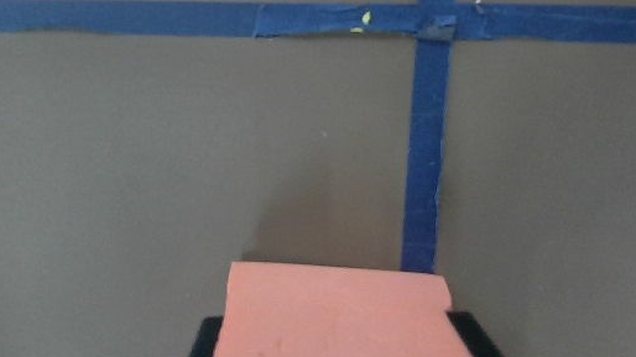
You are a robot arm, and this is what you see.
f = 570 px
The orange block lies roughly 1.3 in from the fingertips.
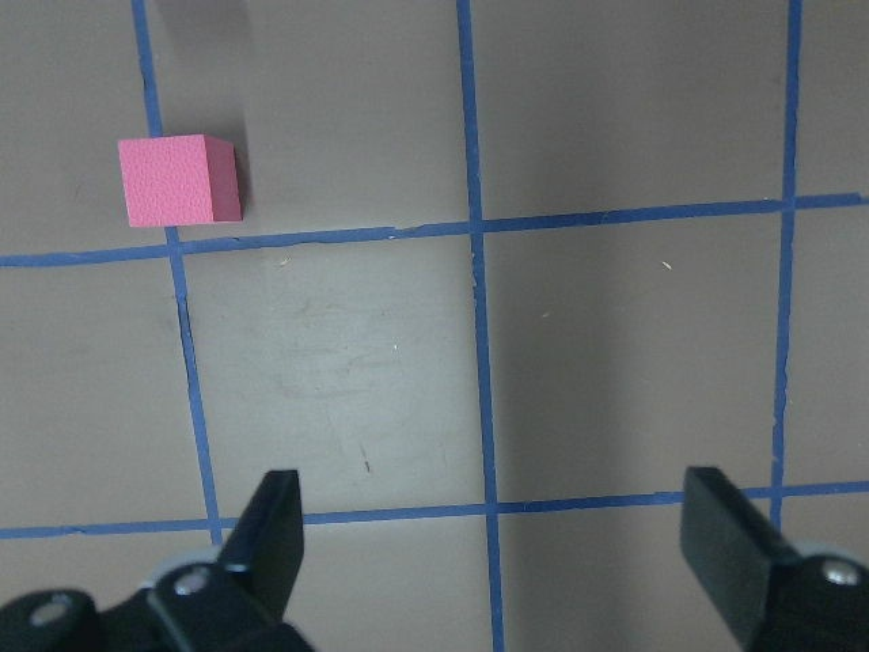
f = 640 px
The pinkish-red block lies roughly 14.4 in from the fingertips.
